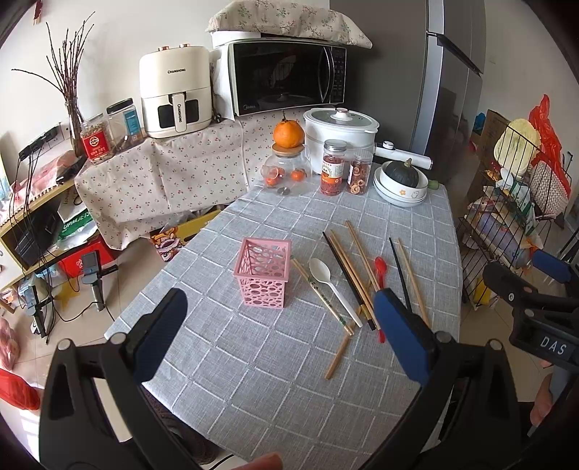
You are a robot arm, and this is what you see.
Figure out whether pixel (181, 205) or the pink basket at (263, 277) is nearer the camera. The nearer one is the pink basket at (263, 277).
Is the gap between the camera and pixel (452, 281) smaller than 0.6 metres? Yep
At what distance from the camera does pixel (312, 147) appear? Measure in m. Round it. Its depth is about 0.62 metres.
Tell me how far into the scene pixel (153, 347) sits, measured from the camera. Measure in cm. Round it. Maybe 7 centimetres.
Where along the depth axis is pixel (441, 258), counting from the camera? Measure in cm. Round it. Depth: 43 centimetres.
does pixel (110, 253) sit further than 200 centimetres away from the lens Nope
